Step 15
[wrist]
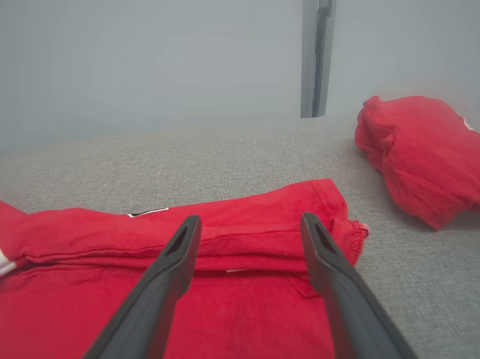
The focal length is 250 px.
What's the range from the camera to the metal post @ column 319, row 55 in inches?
~23.9 inches
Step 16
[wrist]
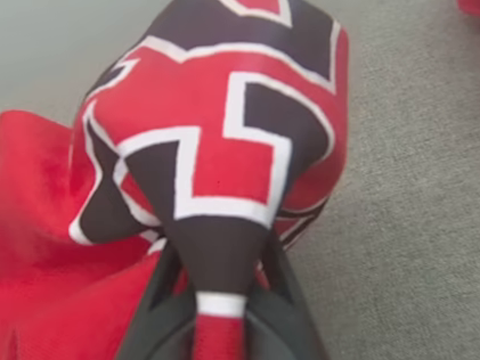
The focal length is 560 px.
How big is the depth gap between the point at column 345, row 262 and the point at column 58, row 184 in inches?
~3.1 inches
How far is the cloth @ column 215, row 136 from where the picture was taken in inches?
~3.5 inches
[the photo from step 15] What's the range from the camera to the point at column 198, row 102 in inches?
~26.5 inches
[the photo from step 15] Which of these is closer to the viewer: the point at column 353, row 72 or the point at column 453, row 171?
the point at column 453, row 171
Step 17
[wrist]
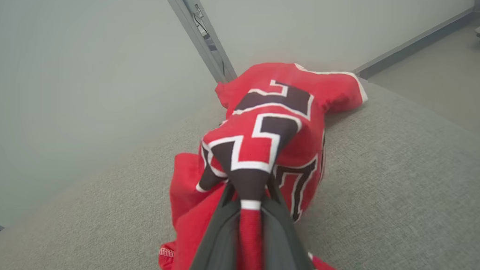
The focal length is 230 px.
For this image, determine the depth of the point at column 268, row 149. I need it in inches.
~3.4 inches
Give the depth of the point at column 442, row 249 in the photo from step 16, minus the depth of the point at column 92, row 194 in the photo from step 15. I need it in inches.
-3.1 inches
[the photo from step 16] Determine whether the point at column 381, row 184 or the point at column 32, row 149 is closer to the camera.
the point at column 32, row 149
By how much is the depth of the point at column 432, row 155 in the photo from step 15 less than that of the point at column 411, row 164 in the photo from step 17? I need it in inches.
1.3 inches
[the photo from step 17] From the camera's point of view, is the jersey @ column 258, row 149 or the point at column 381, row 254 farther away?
the point at column 381, row 254
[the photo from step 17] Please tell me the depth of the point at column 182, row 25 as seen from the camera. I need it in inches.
~26.1 inches
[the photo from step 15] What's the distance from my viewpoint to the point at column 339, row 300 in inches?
~2.6 inches
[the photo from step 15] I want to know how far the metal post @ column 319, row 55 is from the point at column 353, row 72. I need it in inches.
~3.8 inches
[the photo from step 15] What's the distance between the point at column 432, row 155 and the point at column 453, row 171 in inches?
~0.7 inches
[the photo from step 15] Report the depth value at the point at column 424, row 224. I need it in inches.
~7.4 inches
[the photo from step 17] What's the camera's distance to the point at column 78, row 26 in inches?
~24.1 inches
